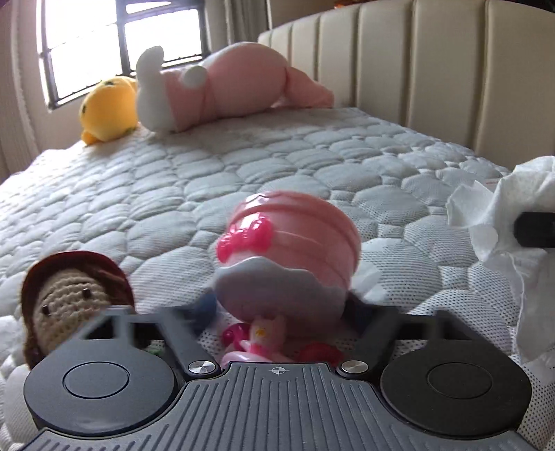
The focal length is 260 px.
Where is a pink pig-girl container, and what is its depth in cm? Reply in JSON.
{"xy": [288, 251], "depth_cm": 9.9}
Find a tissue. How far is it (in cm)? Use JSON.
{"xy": [488, 212], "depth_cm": 18.4}
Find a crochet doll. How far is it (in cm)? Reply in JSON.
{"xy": [68, 287], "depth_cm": 9.5}
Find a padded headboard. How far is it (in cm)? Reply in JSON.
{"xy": [465, 72], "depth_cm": 33.1}
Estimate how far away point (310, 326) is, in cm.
10.6
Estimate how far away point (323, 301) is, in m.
0.099
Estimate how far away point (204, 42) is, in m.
1.604
